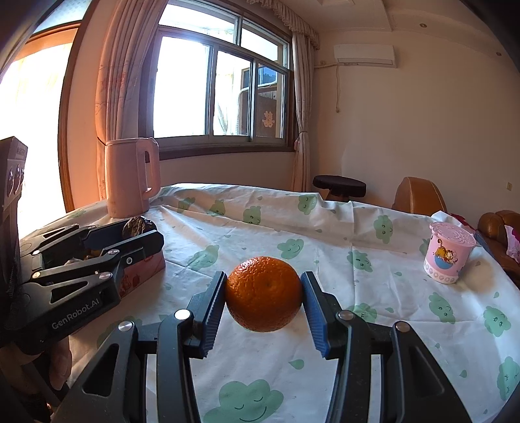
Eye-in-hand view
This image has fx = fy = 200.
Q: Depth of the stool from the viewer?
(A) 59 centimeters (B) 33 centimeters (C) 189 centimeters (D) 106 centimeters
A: (C)
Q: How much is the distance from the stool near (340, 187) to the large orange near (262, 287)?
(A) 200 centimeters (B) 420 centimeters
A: (A)
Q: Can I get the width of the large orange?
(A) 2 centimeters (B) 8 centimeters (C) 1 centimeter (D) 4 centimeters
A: (D)
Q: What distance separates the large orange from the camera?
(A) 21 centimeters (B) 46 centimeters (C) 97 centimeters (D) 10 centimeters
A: (D)
